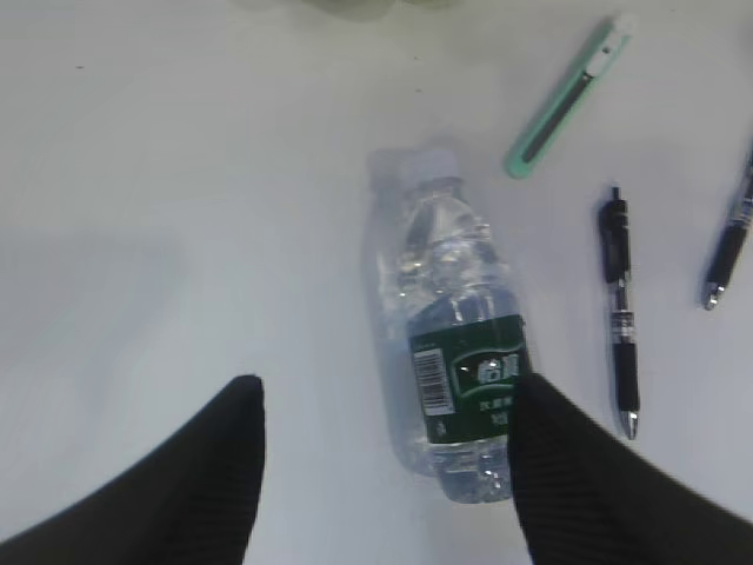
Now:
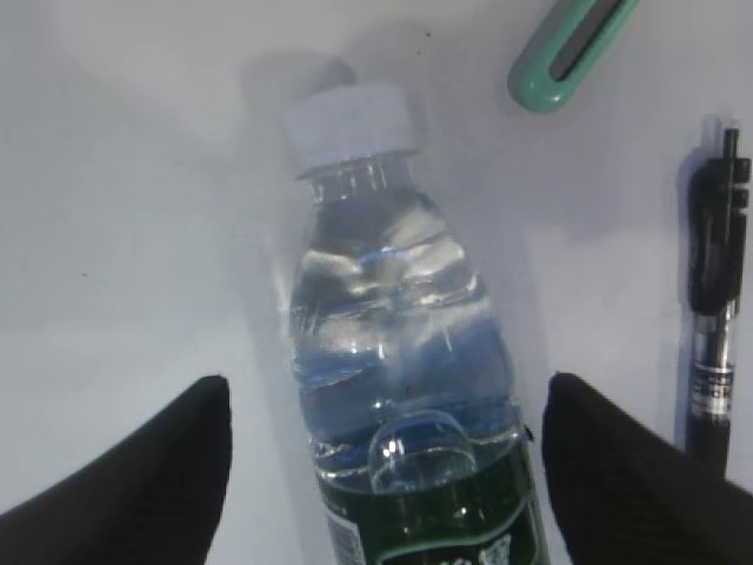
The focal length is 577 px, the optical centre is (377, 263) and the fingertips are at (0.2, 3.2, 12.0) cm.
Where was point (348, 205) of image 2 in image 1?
[428, 202]
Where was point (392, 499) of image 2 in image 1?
[458, 328]
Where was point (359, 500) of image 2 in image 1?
[441, 333]
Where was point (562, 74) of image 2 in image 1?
[528, 159]
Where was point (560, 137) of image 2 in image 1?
[529, 191]
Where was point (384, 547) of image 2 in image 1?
[455, 355]
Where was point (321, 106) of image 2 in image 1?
[415, 159]
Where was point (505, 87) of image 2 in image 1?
[500, 166]
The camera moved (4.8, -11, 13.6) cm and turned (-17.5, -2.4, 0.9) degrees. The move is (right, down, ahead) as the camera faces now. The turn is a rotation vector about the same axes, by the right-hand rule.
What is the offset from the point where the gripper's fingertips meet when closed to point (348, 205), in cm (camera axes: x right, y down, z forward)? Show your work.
In image 1: (428, 202)
Lens distortion: small
Without the rotation = (428, 202) rotated by (17.5, 2.4, -0.9) degrees = (456, 10)
Parallax in y = 10 - 205 = -195 px
Pixels from centre = 10 - 263 = -253 px
Depth = (focal length * move down - pixels from centre * move ahead) / parallax = (577 * (-11) - (-253) * 13.6) / (-195) = (-6347 - (-3440.8)) / (-195) = -2906.2 / (-195) = 14.9 cm
Right of the camera = (x - centre x) * depth / focal length = (348 - 377) * 14.9 / 577 = -0.7 cm
Down from the camera = (y - centre y) * depth / focal length = (205 - 263) * 14.9 / 577 = -1.5 cm
Offset = (right, down, depth) - fingertips = (-0.7, -1.5, 14.9) - (0.2, 3.2, 12.0) = (-0.9, -4.7, 2.9) cm
Would the fingertips close on that exact spot? no
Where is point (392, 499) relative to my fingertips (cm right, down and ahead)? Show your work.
In image 1: (458, 328)
Lens distortion: small
Without the rotation = (458, 328) rotated by (17.5, 2.4, -0.9) degrees = (484, 148)
Parallax in y = 148 - 499 = -351 px
Pixels from centre = 148 - 263 = -115 px
Depth = (focal length * move down - pixels from centre * move ahead) / parallax = (577 * (-11) - (-115) * 13.6) / (-351) = (-6347 - (-1564)) / (-351) = -4783 / (-351) = 13.6 cm
Right of the camera = (x - centre x) * depth / focal length = (392 - 377) * 13.6 / 577 = 0.4 cm
Down from the camera = (y - centre y) * depth / focal length = (499 - 263) * 13.6 / 577 = 5.6 cm
Offset = (right, down, depth) - fingertips = (0.4, 5.6, 13.6) - (0.2, 3.2, 12.0) = (0.2, 2.4, 1.6) cm
Would the fingertips close on that exact spot? no
